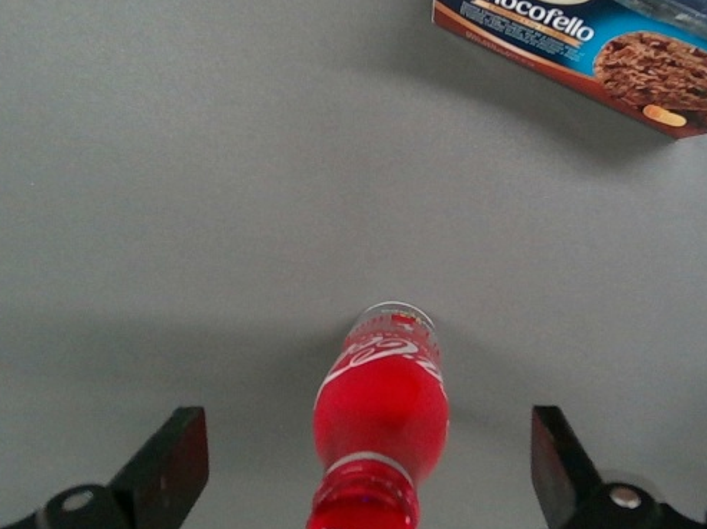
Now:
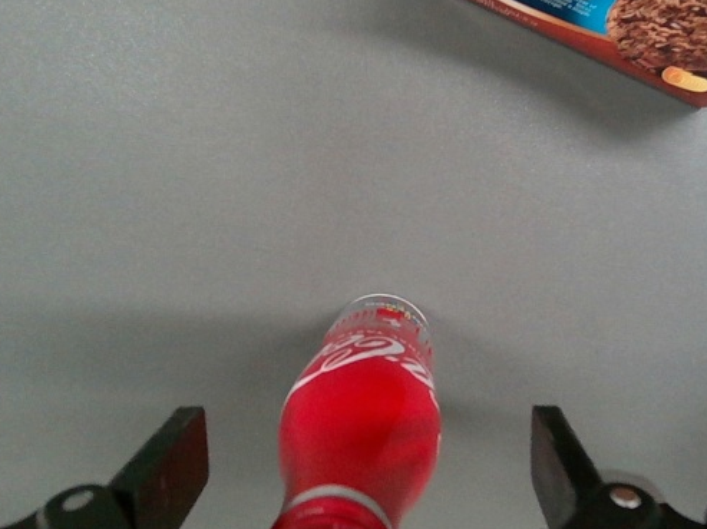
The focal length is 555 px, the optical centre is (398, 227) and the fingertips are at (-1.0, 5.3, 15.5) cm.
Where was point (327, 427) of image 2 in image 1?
[357, 411]
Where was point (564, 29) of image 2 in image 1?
[557, 70]
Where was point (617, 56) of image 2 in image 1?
[604, 94]
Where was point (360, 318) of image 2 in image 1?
[378, 323]
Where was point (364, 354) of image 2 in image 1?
[385, 353]
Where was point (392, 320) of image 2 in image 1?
[405, 325]
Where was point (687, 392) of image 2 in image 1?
[668, 392]
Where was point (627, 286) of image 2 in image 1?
[614, 296]
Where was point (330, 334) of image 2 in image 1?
[351, 337]
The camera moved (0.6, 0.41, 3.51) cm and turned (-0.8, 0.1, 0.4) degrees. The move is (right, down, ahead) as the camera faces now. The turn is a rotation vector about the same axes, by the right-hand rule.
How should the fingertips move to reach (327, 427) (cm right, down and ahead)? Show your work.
Match in image 1: (357, 411)
Lens distortion: small
Corrected for the turn = (357, 411) rotated by (0.8, -0.1, -0.4) degrees = (357, 403)
Disparity in x = 357 - 327 = 30 px
Pixels from centre = 357 - 398 = -41 px
Depth = (focal length * move right - pixels from centre * move ahead) / disparity = (555 * 0.6 - (-41) * 3.51) / 30 = (333 - (-143.91)) / 30 = 476.91 / 30 = 15.9 cm
Right of the camera = (x - centre x) * depth / focal length = (327 - 398) * 15.9 / 555 = -2.0 cm
Down from the camera = (y - centre y) * depth / focal length = (427 - 227) * 15.9 / 555 = 5.7 cm
Offset = (right, down, depth) - fingertips = (-2.0, 5.7, 15.9) - (-1.0, 5.3, 15.5) = (-1.0, 0.4, 0.4) cm
Between the fingers? yes
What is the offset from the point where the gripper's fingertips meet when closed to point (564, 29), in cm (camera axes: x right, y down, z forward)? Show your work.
Match in image 1: (557, 70)
Lens distortion: small
Corrected for the turn = (557, 70) rotated by (0.8, -0.1, -0.4) degrees = (555, 61)
Disparity in y = 61 - 29 = 32 px
Pixels from centre = 61 - 227 = -166 px
Depth = (focal length * move down - pixels from centre * move ahead) / disparity = (555 * 0.41 - (-166) * 3.51) / 32 = (227.55 - (-582.66)) / 32 = 810.21 / 32 = 25.3 cm
Right of the camera = (x - centre x) * depth / focal length = (564 - 398) * 25.3 / 555 = 7.6 cm
Down from the camera = (y - centre y) * depth / focal length = (29 - 227) * 25.3 / 555 = -9.0 cm
Offset = (right, down, depth) - fingertips = (7.6, -9.0, 25.3) - (-1.0, 5.3, 15.5) = (8.6, -14.3, 9.8) cm
Between the fingers? no
